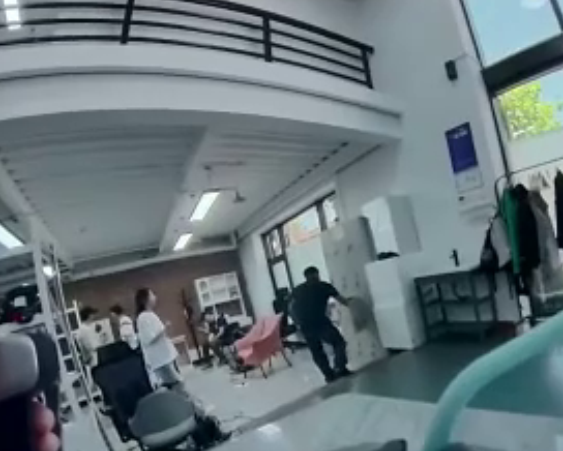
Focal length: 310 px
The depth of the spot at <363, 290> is 3.61 meters.
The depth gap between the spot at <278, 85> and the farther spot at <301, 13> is 0.70 meters.
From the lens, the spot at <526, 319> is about 2.14 meters away.
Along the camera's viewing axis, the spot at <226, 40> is 3.11 meters out.
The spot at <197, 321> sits 6.89 meters from the camera.
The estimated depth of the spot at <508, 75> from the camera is 2.41 meters.
